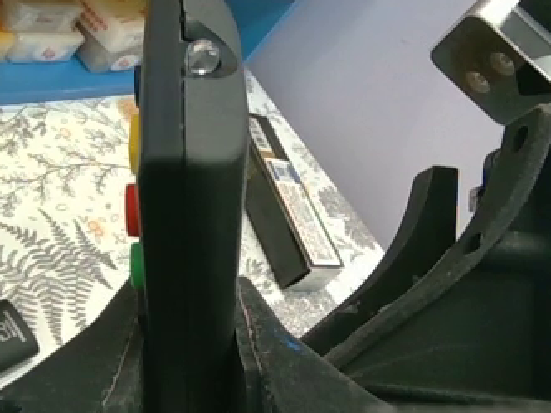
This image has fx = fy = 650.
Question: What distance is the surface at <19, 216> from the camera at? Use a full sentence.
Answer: Along the camera's viewing axis, the surface at <19, 216> is 43.2 cm out.

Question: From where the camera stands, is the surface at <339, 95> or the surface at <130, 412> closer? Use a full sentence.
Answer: In the depth comparison of the surface at <339, 95> and the surface at <130, 412>, the closer one is the surface at <130, 412>.

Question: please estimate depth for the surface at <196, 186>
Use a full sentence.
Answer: Along the camera's viewing axis, the surface at <196, 186> is 7.3 cm out.

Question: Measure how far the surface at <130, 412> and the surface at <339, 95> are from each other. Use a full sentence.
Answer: The surface at <130, 412> and the surface at <339, 95> are 75.5 cm apart.

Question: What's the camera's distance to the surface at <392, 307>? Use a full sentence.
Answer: The z-distance from the camera to the surface at <392, 307> is 17.0 cm.

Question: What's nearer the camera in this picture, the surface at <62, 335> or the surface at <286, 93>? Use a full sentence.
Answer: When the surface at <62, 335> and the surface at <286, 93> are compared by distance to the camera, the closer is the surface at <62, 335>.

